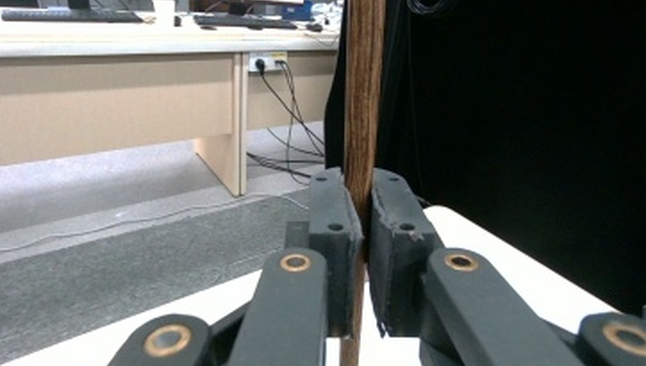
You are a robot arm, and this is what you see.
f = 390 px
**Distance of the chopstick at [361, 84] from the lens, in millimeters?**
About 88mm.

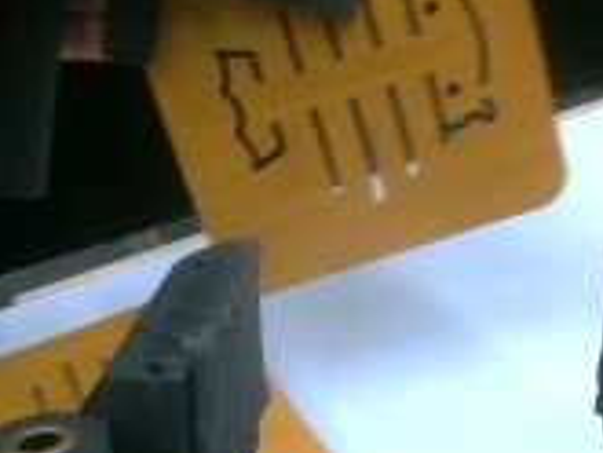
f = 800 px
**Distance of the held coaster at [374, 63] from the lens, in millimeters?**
About 295mm.

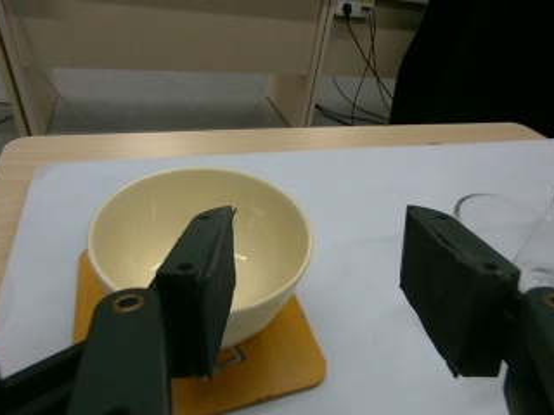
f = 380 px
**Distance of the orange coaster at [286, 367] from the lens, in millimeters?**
About 220mm.

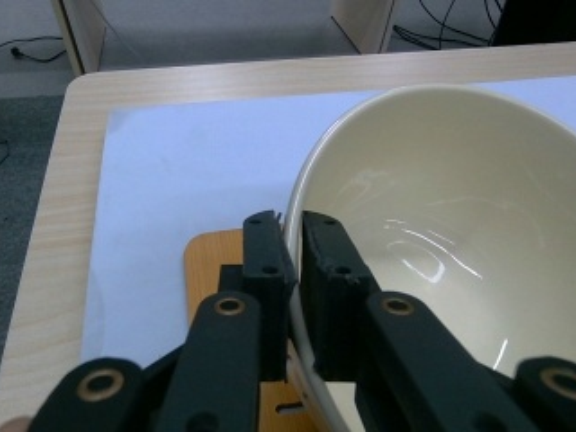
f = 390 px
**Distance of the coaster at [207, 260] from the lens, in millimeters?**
About 186mm.

